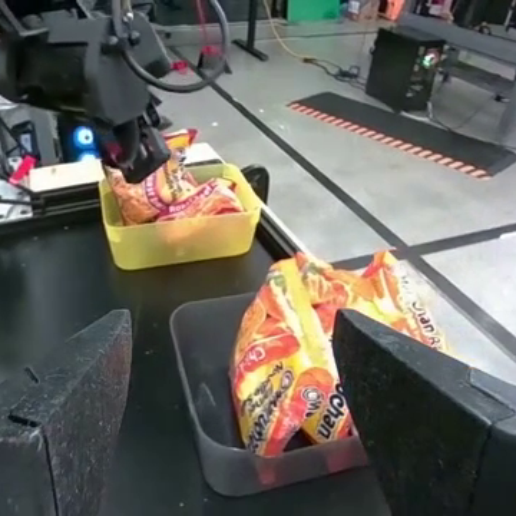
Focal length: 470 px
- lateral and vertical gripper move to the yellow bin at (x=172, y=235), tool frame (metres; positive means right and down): -0.04, 0.11
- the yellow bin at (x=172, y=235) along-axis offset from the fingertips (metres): 0.40
